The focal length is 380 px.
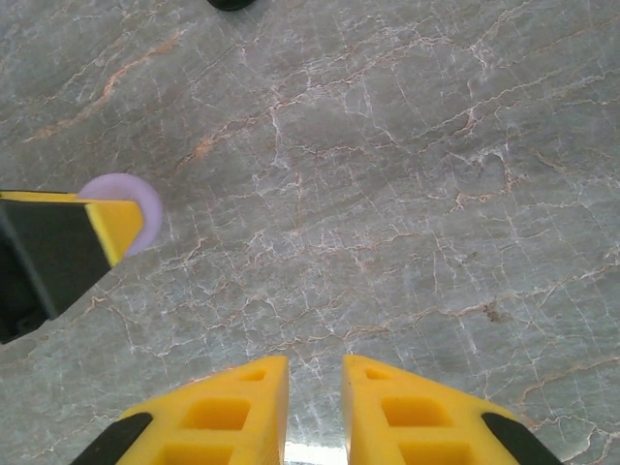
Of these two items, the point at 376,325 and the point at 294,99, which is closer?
the point at 376,325

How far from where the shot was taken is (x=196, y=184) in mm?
294

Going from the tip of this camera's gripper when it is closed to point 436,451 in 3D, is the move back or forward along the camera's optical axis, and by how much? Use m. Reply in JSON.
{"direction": "back", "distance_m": 0.036}

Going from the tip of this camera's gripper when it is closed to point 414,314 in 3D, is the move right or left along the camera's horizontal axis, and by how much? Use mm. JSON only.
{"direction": "right", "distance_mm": 64}

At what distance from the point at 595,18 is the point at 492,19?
59 millimetres

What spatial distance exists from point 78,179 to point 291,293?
214mm

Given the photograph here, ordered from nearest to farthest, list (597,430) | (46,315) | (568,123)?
(46,315) < (597,430) < (568,123)

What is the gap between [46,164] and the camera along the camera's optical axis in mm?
335

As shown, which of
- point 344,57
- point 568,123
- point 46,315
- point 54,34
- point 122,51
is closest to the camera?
point 46,315

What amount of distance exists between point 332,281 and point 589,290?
15.4cm

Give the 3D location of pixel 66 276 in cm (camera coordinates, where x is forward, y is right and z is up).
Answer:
(17.9, -11.8, -2.3)

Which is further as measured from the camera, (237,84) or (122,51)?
(122,51)

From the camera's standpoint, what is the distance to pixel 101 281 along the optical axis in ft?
1.01

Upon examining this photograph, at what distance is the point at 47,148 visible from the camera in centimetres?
33.7

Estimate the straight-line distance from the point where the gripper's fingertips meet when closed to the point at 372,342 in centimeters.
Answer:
16.3

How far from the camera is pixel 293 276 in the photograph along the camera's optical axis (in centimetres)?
26.6

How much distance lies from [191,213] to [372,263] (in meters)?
0.14

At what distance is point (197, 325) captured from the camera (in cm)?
28.1

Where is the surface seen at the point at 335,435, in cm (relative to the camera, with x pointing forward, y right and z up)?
(24.7, 1.4, -13.5)

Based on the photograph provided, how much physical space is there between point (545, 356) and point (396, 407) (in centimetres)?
19.9

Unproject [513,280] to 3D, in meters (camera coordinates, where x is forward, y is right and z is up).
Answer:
(0.230, 0.122, -0.031)

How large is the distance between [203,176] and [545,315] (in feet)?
0.82

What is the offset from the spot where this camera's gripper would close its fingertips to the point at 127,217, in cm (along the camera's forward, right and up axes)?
(11.5, -10.4, 4.2)

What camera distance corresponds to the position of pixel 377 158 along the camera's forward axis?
260mm

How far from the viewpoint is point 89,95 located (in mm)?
331

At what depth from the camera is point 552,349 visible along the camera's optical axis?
0.725 ft
